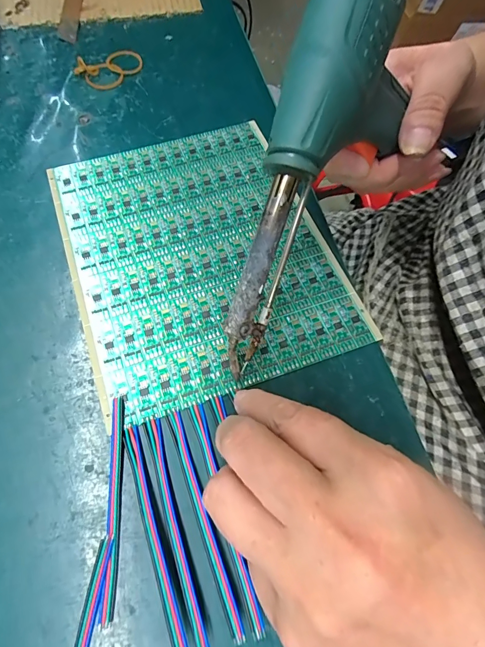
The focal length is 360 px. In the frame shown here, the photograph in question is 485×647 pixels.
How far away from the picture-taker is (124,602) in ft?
0.531

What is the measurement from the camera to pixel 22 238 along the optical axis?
0.722ft

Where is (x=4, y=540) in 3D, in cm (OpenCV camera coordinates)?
(-11.2, 10.1, 16.1)

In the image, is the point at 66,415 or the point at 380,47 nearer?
the point at 380,47

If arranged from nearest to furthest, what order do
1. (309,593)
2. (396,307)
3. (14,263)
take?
1. (309,593)
2. (14,263)
3. (396,307)

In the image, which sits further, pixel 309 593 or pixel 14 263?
pixel 14 263

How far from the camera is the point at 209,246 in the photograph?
23.5cm

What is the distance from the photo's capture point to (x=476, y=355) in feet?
0.729

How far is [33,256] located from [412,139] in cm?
23.8

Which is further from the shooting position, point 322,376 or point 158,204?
point 158,204

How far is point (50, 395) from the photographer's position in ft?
0.616

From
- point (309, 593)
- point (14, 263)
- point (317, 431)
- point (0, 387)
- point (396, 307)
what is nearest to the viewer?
point (309, 593)

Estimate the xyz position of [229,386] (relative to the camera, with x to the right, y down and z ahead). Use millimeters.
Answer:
(-9, 34, 203)

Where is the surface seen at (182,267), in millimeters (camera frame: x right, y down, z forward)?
(-40, -37, 226)

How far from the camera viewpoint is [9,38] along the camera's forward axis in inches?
11.26

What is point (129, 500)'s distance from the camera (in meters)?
0.177

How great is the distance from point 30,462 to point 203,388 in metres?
0.096

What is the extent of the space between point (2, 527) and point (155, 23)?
16.42 inches

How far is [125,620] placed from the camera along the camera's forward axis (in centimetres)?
16.0

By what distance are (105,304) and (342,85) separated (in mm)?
166

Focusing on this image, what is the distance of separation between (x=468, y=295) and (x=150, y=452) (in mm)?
198

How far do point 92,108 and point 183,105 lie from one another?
0.075 meters

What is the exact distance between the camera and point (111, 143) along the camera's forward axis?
0.847 ft
